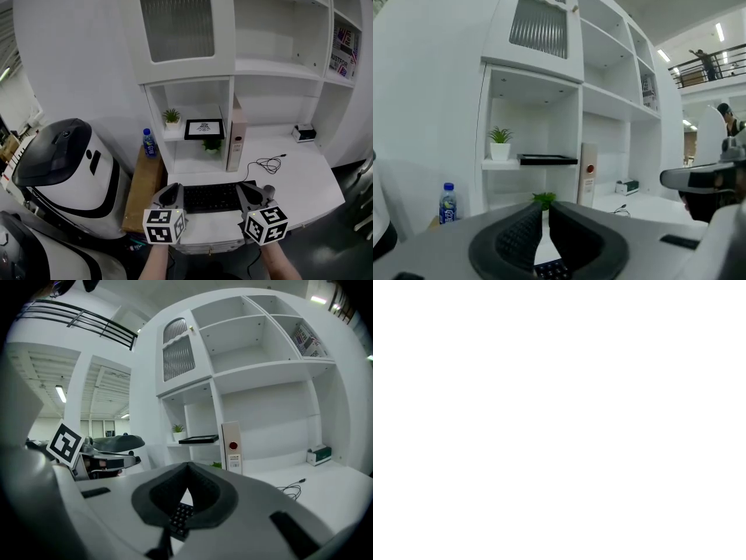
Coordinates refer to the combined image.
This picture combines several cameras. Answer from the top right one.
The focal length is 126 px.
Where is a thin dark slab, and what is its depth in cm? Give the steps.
Location: (548, 160)
Edges: (519, 159), (577, 159)
Apparent size = 577 - 519 = 58 px
Actual size ~ 15.0 cm
Distance from the camera = focal length * actual size / apparent size = 126 * 15.0 / 58 = 32.6 cm
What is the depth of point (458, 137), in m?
0.520
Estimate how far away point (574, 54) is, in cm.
35.6
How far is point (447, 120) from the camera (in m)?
0.505
